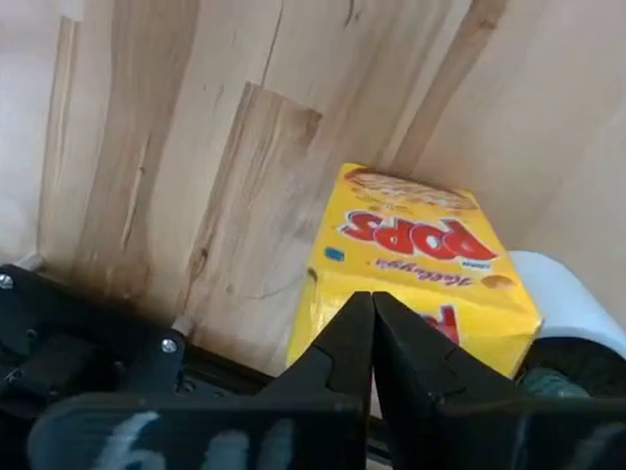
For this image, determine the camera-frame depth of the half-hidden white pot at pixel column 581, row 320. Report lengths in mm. 176 mm.
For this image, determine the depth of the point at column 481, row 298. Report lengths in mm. 129 mm.
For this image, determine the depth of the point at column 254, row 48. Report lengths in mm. 217 mm.
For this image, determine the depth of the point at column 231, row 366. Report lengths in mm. 293 mm.
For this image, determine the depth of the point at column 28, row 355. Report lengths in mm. 267 mm.
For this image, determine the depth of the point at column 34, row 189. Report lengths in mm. 264 mm.
